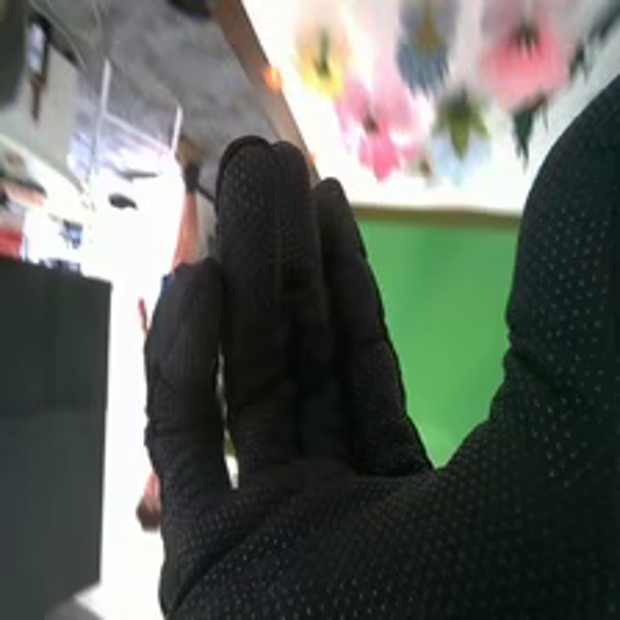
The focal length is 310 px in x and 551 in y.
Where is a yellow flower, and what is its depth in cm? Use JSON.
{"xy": [322, 59], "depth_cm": 23.3}
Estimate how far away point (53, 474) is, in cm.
55.8
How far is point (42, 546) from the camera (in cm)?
54.5
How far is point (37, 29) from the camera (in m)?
1.794
